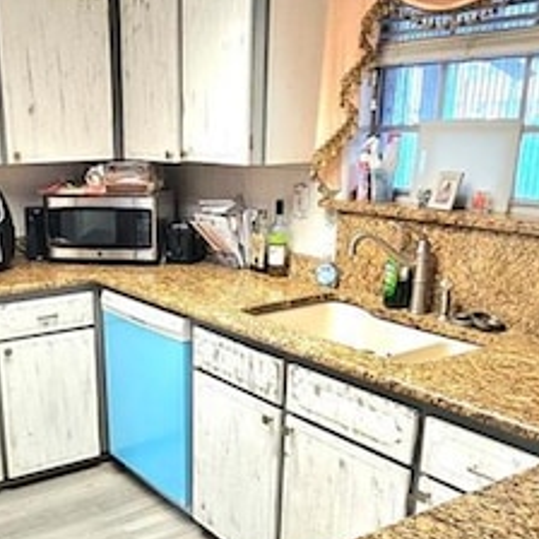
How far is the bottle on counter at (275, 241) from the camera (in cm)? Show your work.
Opposite edges: (277, 199), (277, 275)
Real span ≈ 32.4 cm
Span in pixels = 275 - 199 = 76 px
Focal length ≈ 720 px
Distance = focal length · real span / span in pixels = 720 · 32.4 / 76 = 306.9 cm
